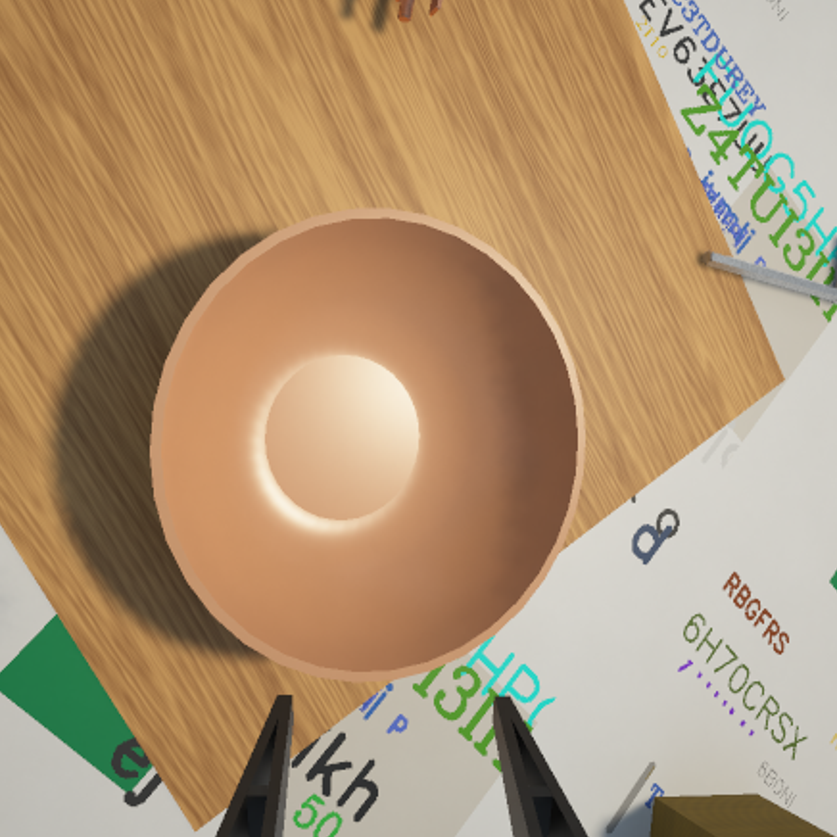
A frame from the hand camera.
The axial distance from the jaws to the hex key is 24.5 cm.
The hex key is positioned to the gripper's right.
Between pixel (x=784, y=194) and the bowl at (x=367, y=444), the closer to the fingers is the bowl.
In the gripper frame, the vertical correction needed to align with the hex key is 1.3 cm up.
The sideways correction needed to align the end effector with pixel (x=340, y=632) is 1.1 cm to the left.
